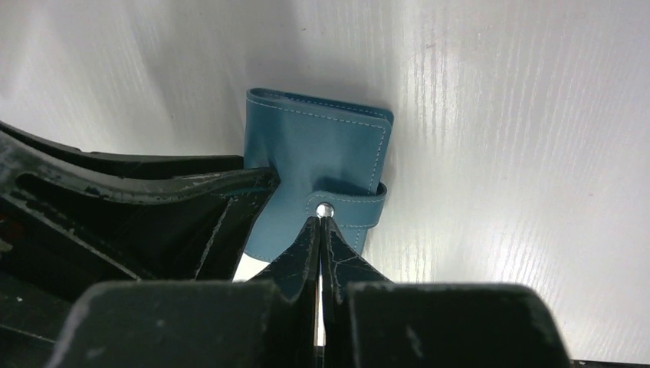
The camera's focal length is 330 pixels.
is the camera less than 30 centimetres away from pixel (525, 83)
yes
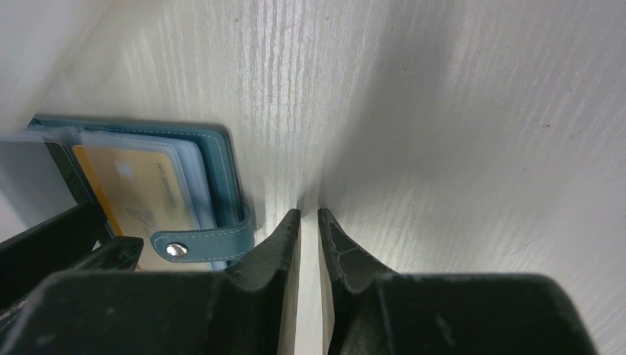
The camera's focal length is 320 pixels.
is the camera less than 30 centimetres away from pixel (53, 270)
yes
